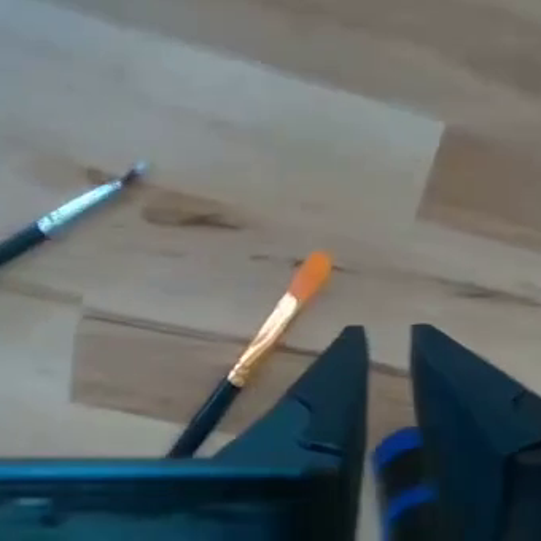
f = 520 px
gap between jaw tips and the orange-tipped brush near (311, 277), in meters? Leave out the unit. 0.072
